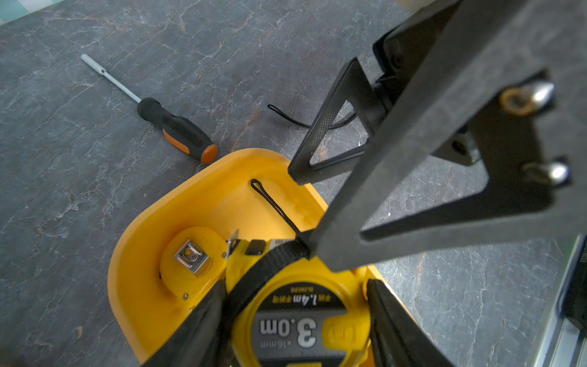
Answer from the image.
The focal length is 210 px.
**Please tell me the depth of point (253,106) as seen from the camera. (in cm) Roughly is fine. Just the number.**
27

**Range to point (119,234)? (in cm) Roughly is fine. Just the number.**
21

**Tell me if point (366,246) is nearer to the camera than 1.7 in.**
No

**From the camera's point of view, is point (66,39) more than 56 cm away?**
No

